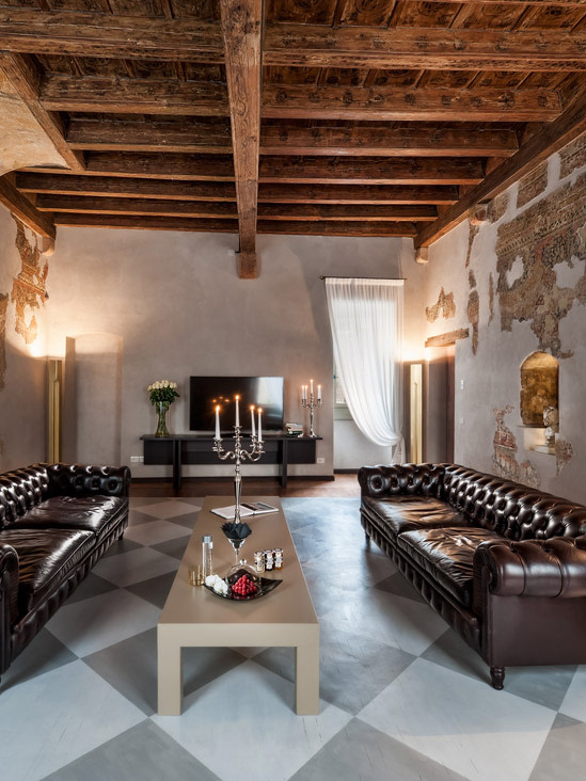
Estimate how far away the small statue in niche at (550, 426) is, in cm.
431.2
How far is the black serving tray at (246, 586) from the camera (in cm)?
218.4
